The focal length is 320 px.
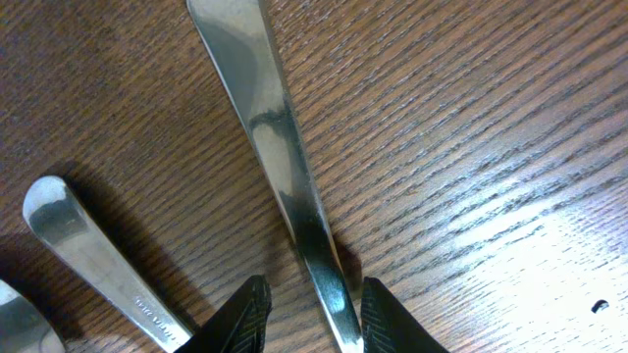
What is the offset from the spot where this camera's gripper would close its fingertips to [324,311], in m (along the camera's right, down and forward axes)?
(0.004, 0.010, 0.009)

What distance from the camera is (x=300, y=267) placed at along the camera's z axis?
10.0 cm

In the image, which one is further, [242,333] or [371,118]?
[371,118]

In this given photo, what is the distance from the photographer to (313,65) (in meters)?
0.086

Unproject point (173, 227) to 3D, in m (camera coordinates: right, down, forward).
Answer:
(-0.043, 0.016, 0.098)

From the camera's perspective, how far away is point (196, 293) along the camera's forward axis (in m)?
0.104

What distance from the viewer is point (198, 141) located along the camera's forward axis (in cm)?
9.1

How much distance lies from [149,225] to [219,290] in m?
0.030

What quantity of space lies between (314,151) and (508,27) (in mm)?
60

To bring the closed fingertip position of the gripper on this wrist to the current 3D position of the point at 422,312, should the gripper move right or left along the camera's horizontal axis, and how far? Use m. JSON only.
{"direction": "right", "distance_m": 0.036}

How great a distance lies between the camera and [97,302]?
10.5cm

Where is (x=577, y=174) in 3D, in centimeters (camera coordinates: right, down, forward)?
(7.7, 0.0, 9.1)

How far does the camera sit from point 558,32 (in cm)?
8.2

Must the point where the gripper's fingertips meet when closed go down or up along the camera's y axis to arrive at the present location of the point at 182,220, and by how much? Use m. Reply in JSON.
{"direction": "up", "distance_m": 0.021}

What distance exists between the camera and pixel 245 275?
101mm

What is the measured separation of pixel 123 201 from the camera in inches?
3.79

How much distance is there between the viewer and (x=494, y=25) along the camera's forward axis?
82 millimetres

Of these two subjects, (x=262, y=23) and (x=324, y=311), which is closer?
(x=262, y=23)

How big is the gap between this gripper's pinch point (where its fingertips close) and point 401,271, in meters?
0.029

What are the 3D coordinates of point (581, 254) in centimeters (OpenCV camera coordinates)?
(8.3, 2.4, 9.7)

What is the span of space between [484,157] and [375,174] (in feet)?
0.102

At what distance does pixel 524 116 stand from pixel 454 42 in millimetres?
28

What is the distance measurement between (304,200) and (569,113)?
0.077 m

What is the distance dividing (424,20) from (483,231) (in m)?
0.063
